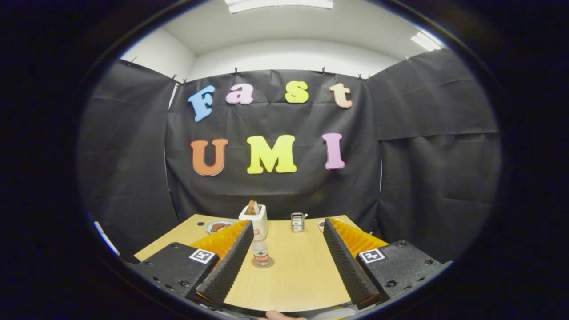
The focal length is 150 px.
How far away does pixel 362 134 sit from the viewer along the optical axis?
1101 millimetres

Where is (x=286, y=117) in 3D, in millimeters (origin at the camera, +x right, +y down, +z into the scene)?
(-16, -419, 1063)

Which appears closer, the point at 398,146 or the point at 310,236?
the point at 310,236

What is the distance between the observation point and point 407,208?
2.572 ft

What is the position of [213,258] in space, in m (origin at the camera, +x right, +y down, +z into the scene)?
(-0.047, 0.066, 0.062)

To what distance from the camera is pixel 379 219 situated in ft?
3.426

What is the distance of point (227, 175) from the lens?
100.1cm

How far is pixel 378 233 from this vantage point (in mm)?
1031

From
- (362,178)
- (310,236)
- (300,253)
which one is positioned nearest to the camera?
(300,253)

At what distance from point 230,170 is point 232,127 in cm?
37.5

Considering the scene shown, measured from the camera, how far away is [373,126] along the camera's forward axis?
1090mm

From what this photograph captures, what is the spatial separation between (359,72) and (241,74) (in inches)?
48.89

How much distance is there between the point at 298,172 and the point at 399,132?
34.58 inches

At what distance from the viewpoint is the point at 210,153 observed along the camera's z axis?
1004mm

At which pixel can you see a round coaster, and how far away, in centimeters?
[262,263], 45.8 centimeters

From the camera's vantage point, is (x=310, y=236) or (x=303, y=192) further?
(x=303, y=192)

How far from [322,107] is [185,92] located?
1353 mm

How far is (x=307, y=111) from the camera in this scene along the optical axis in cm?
107.6

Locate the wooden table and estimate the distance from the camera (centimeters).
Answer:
(302, 270), 43.0 centimeters
